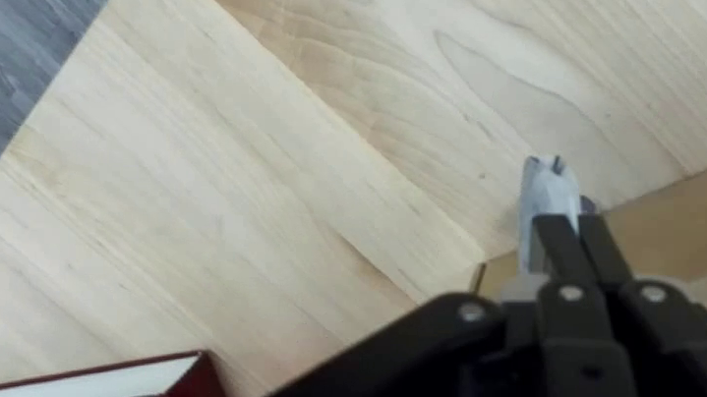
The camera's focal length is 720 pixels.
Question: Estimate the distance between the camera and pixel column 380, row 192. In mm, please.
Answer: Seen from the camera, pixel column 380, row 192 lies at a depth of 312 millimetres.

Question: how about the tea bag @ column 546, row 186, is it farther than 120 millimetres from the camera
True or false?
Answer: True

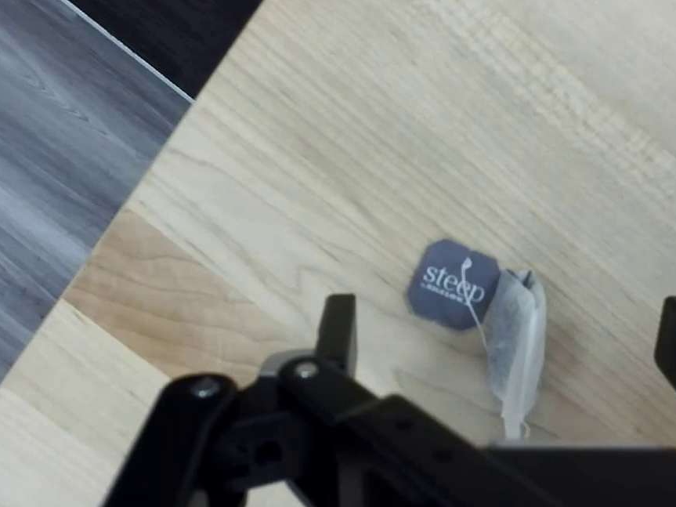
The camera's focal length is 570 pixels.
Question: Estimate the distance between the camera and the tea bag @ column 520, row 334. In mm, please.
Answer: Seen from the camera, the tea bag @ column 520, row 334 lies at a depth of 173 millimetres.

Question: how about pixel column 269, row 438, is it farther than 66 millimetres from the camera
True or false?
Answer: True

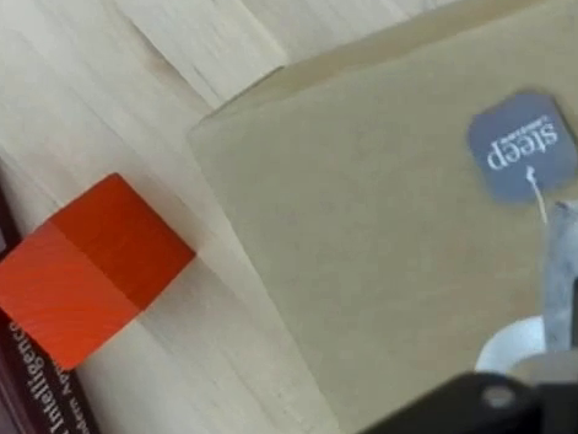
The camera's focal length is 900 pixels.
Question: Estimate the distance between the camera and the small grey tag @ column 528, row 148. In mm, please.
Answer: Seen from the camera, the small grey tag @ column 528, row 148 lies at a depth of 250 millimetres.

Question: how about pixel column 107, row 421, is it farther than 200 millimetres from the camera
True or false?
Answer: True

